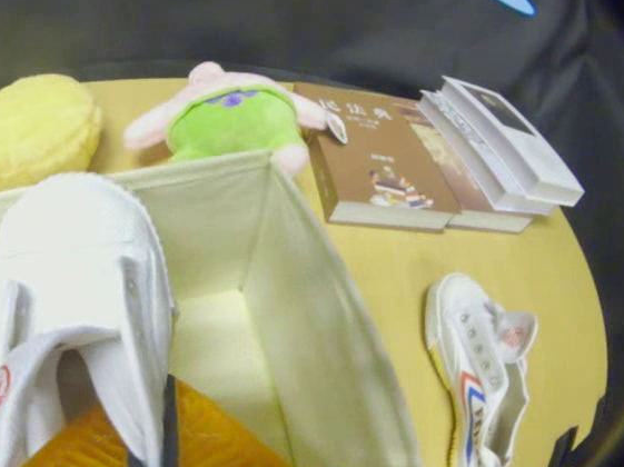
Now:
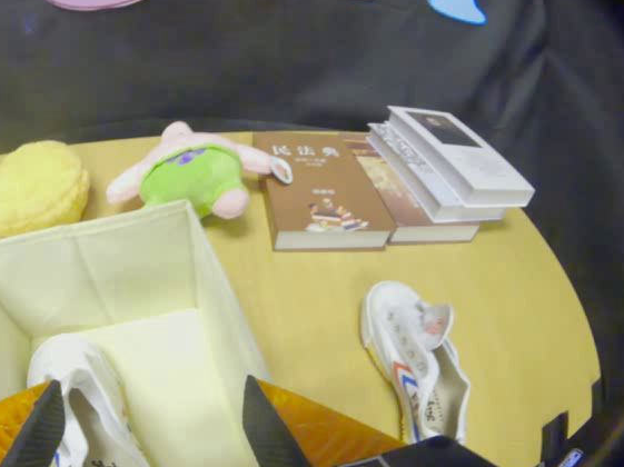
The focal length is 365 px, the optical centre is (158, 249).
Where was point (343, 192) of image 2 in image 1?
[402, 162]
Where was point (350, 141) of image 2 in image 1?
[400, 106]
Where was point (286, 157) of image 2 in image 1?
[337, 113]
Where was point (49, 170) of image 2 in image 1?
[53, 106]
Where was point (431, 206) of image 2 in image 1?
[493, 191]
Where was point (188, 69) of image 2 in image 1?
[218, 10]
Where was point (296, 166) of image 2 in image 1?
[349, 125]
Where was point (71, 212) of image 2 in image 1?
[78, 159]
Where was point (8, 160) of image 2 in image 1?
[1, 96]
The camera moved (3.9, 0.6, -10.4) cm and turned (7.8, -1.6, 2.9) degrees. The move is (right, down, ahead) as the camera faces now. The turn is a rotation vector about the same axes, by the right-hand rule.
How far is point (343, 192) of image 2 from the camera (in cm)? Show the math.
Same point in image 1: (402, 162)
Lens distortion: too large to triangulate
Depth ≈ 48.3 cm
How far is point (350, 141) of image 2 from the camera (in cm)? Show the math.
Same point in image 1: (400, 106)
Lens distortion: too large to triangulate
Depth ≈ 59.3 cm
